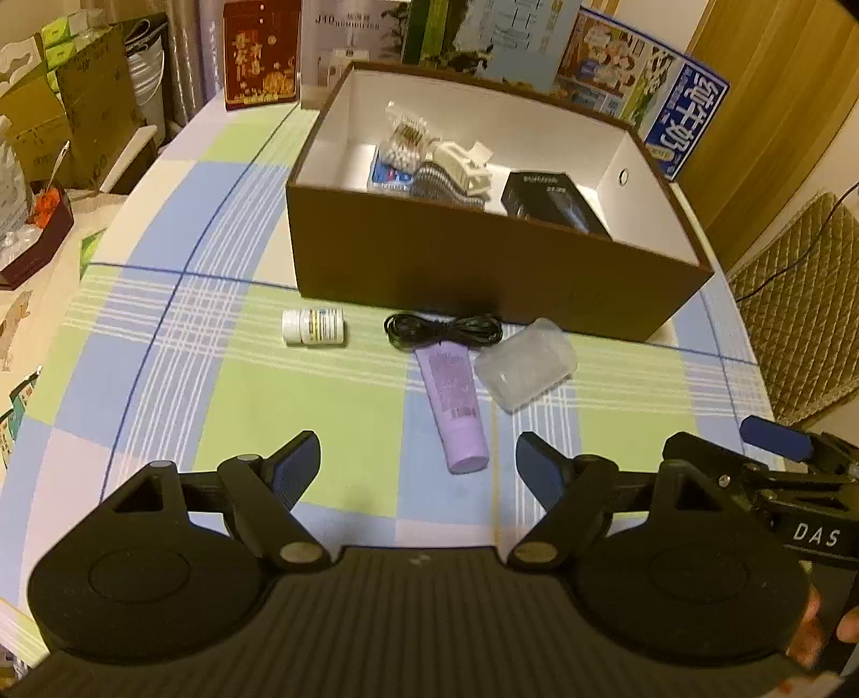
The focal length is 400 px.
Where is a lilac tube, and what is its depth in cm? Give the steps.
Location: (445, 366)
Opposite edges: (433, 413), (477, 401)
Size in the image = √((477 − 433)² + (413 − 401)²) = 46 px
True size ≈ 3.2 cm
Depth = focal length × true size / size in the image = 400 × 3.2 / 46 = 27.8 cm
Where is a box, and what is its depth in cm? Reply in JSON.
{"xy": [436, 257], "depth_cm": 27.9}
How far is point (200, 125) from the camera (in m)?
0.436
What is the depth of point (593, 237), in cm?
24.9
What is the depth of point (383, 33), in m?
0.386
